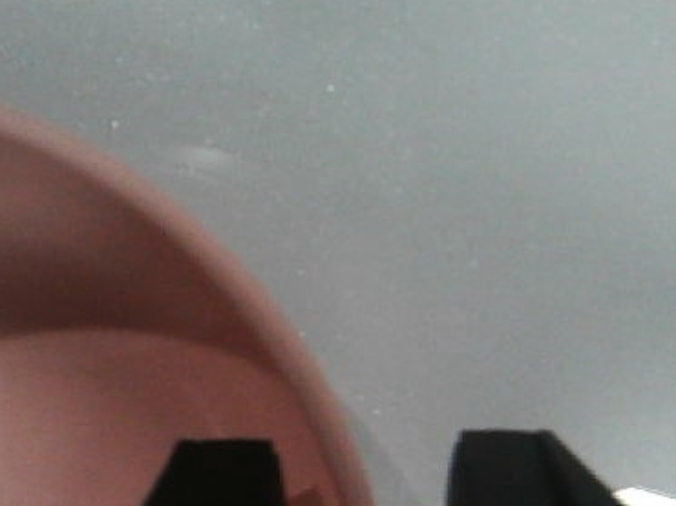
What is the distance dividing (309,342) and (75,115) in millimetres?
61

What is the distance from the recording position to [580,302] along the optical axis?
158 millimetres

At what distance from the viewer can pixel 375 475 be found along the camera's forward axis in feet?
0.535

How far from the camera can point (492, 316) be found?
16.0 cm

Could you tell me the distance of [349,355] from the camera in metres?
0.163

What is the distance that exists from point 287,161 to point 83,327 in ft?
0.153

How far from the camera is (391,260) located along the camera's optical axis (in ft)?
0.530

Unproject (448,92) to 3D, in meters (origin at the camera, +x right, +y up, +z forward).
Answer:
(0.020, 0.028, 0.159)

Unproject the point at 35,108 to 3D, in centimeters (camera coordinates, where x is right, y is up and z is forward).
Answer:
(-5.7, 2.7, 16.9)

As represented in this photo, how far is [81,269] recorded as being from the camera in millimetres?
137

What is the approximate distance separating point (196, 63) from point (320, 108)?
0.025 meters

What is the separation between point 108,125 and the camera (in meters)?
0.168

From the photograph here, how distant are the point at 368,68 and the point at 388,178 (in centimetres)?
2.0

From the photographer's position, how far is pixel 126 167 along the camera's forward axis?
168mm

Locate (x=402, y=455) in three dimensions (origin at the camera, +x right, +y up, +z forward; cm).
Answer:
(1.2, -3.7, 16.3)

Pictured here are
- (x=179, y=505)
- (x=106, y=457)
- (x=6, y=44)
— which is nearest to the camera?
(x=179, y=505)

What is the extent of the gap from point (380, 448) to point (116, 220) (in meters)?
0.065

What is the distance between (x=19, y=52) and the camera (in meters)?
0.169

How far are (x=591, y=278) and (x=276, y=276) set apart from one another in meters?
0.056

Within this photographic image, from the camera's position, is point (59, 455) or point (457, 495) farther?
point (59, 455)

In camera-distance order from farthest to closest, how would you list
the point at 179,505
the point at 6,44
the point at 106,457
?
the point at 6,44 > the point at 106,457 > the point at 179,505

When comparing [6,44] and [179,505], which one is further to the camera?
[6,44]
